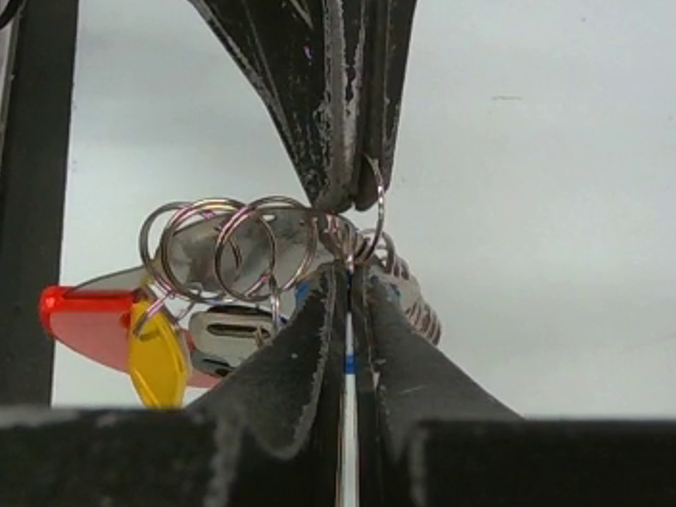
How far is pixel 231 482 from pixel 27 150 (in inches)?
18.25

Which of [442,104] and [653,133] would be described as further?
[653,133]

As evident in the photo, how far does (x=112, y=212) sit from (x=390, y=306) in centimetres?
36.0

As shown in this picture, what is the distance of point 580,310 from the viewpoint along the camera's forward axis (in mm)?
492

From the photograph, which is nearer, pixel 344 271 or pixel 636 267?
pixel 344 271

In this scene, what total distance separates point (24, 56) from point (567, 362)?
0.40 metres

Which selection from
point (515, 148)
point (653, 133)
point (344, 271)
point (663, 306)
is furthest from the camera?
point (653, 133)

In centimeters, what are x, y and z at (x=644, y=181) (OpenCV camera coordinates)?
(23.2, -5.5, 56.0)

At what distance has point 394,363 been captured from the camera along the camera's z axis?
94 mm

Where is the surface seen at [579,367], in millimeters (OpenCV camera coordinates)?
(150, 71, 470)

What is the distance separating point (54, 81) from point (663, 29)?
51.5 centimetres

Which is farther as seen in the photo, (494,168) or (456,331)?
(494,168)

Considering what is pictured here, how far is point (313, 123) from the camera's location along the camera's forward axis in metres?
0.15

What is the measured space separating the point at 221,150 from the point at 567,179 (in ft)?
0.82

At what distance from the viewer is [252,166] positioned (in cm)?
48.4

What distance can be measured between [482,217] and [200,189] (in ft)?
0.62

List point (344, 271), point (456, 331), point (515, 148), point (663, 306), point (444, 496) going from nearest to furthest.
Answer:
point (444, 496), point (344, 271), point (456, 331), point (663, 306), point (515, 148)

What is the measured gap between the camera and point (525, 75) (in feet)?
1.92

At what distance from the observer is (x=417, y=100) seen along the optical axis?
0.54 meters

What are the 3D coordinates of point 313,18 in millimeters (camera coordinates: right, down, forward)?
(-5, -48, 150)

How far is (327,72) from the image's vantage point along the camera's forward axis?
0.15 meters

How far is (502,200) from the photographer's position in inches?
20.47

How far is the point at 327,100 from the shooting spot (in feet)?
0.49
